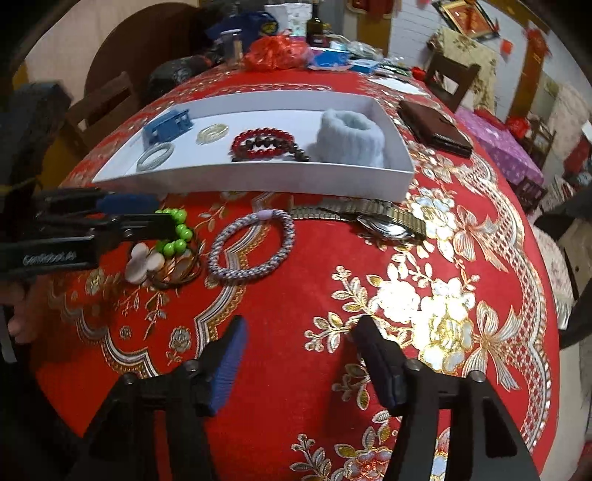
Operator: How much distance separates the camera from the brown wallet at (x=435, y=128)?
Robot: It's 24.4 centimetres away.
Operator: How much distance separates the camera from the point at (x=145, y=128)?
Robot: It's 23.2 centimetres away.
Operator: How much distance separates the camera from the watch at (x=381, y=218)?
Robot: It's 15.3 centimetres away.
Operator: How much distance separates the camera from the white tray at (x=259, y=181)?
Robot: It's 17.4 centimetres away.
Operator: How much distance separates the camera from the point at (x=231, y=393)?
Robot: It's 10.6 centimetres away.
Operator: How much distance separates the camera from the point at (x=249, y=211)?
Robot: It's 17.5 centimetres away.
